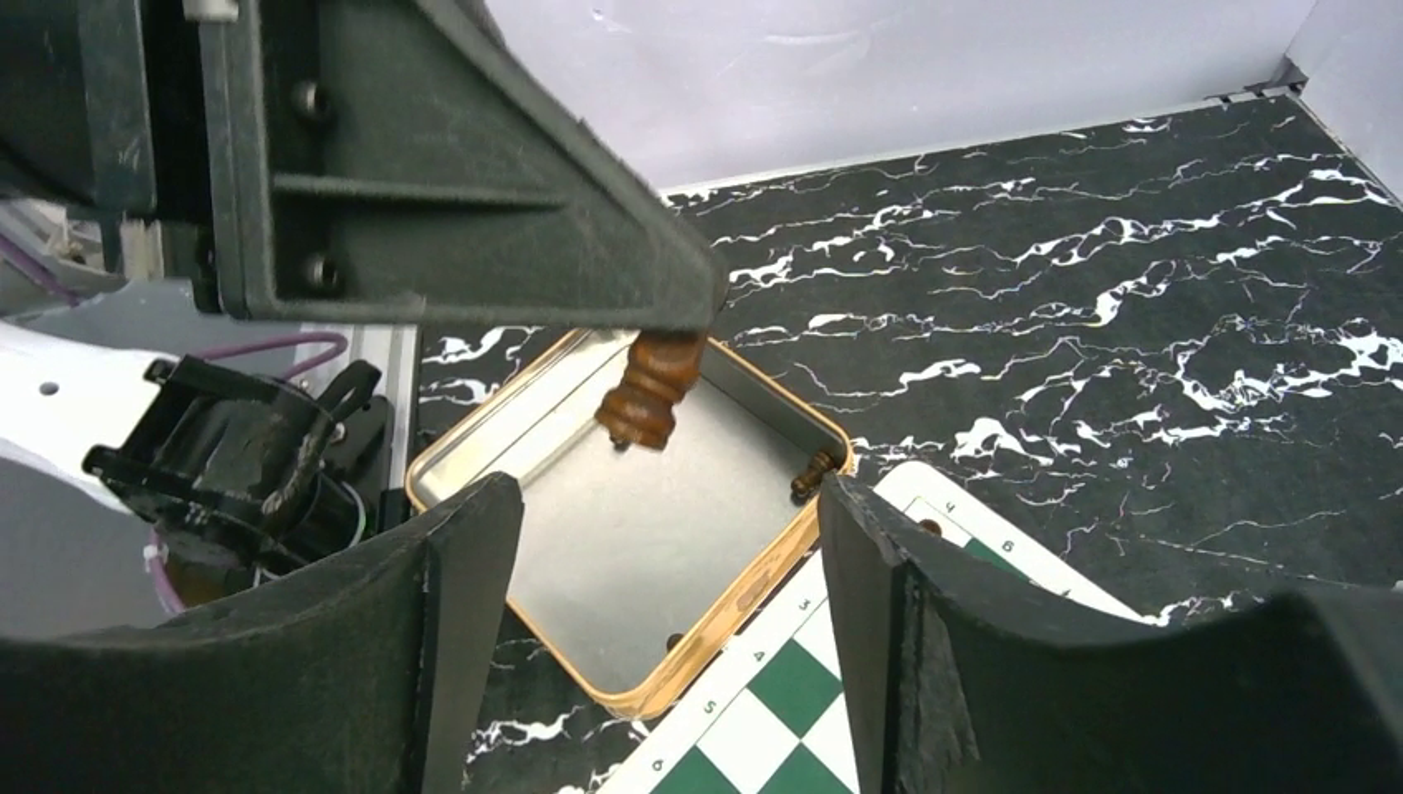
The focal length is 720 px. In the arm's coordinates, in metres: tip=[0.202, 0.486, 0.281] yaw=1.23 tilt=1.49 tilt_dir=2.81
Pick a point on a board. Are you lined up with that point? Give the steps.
Board: at (751, 736)
Going straight down, the gripper lands at: (730, 731)
Offset right in the picture ≈ 0.010 m
Offset up in the picture ≈ -0.003 m
Picture right, in the arm's axes = (cos(yaw), sin(yaw)) = (cos(1.23), sin(1.23)) = (0.334, 0.942)
Picture up, in the arm's axes = (-sin(yaw), cos(yaw)) = (-0.942, 0.334)
Move = offset right * picture right + offset up * picture up = 0.010 * (0.334, 0.942) + (-0.003) * (-0.942, 0.334) = (0.006, 0.008) m
Goal = tip + move = (0.202, 0.486) + (0.006, 0.008) = (0.208, 0.494) m
Length of the move = sqrt(0.006^2 + 0.008^2) = 0.010 m
Lined up (within 0.02 m)? 0.010 < 0.02, so yes
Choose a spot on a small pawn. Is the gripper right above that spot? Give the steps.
Small pawn: at (636, 417)
Going straight down, the gripper lands at: (730, 731)
Offset right in the picture ≈ -0.004 m
Offset up in the picture ≈ 0.008 m
Picture right, in the arm's axes = (cos(yaw), sin(yaw)) = (cos(1.23), sin(1.23)) = (0.334, 0.942)
Picture up, in the arm's axes = (-sin(yaw), cos(yaw)) = (-0.942, 0.334)
Move = offset right * picture right + offset up * picture up = -0.004 * (0.334, 0.942) + 0.008 * (-0.942, 0.334) = (-0.009, -0.001) m
Goal = tip + move = (0.202, 0.486) + (-0.009, -0.001) = (0.193, 0.485) m
Length of the move = sqrt((-0.009)^2 + (-0.001)^2) = 0.009 m
Lined up (within 0.02 m)? 0.009 < 0.02, so yes
